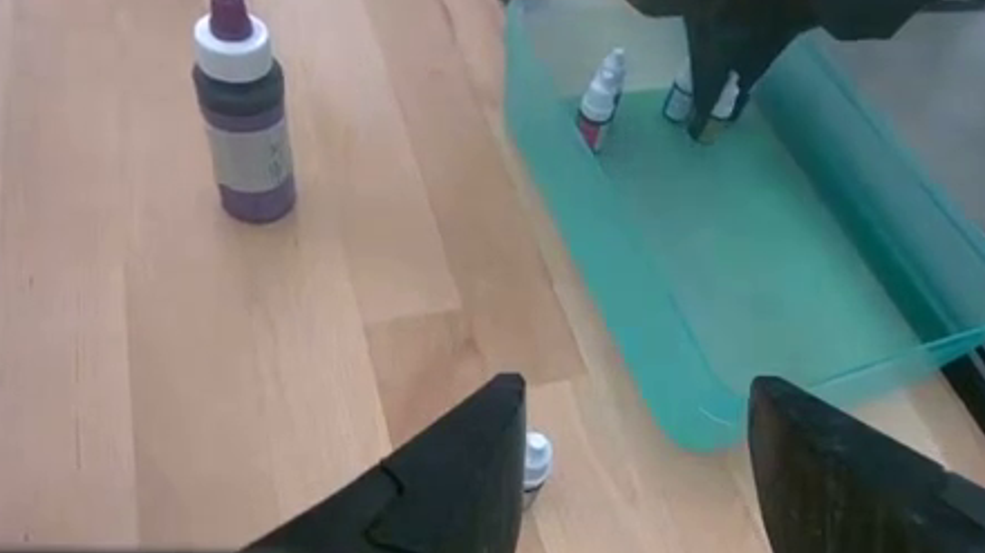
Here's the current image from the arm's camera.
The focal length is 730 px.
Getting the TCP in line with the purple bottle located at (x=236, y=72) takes 14.0 cm left and 3.8 cm up.
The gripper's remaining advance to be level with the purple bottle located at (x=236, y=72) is 19.9 cm.
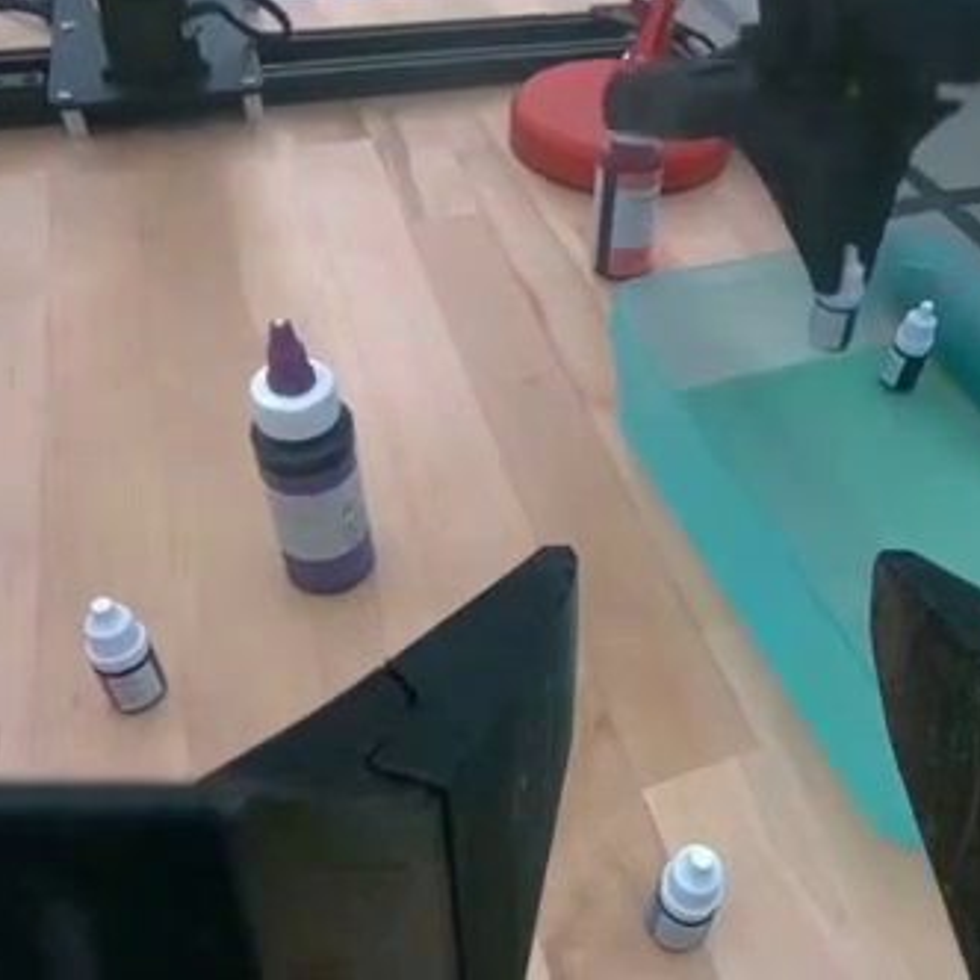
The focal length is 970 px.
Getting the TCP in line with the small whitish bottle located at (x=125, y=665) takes 17.9 cm left and 12.3 cm down.
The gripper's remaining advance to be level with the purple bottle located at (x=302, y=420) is 20.2 cm.
